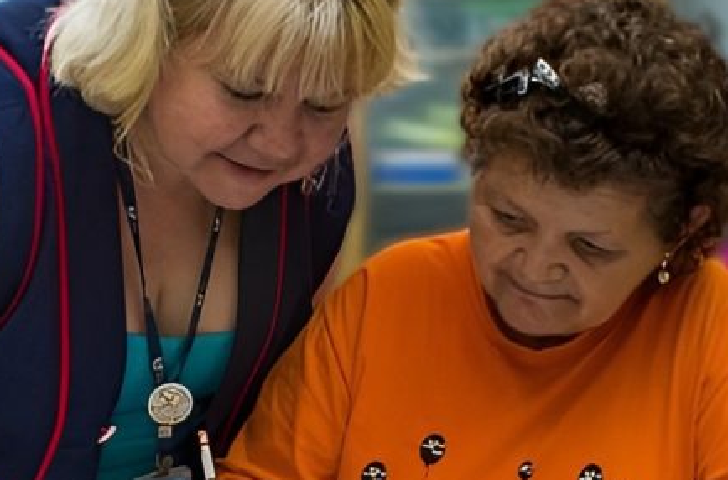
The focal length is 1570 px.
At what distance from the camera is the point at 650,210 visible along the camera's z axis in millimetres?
1395

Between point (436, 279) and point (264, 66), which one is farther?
point (436, 279)

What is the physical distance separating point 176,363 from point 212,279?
10cm

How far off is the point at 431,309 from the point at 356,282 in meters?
0.08

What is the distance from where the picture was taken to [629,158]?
4.51ft

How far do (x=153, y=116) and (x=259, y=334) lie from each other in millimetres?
245

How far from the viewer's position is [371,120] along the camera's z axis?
2.84m

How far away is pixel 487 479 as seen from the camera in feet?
4.59

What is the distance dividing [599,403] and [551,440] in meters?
0.06

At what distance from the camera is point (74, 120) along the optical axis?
1.34 meters

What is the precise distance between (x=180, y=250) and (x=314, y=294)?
0.19 m

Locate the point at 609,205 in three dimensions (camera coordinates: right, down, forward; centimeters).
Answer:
(22, -3, 138)

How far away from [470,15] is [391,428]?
1.18m

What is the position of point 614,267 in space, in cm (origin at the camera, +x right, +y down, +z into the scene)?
(22, 2, 140)

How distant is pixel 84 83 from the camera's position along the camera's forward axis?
51.8 inches

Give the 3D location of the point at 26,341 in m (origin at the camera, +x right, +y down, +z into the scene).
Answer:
(-0.28, 0.09, 1.31)

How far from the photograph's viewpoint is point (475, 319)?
1493mm

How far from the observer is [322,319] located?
1.51 m

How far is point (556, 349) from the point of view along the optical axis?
1.45m
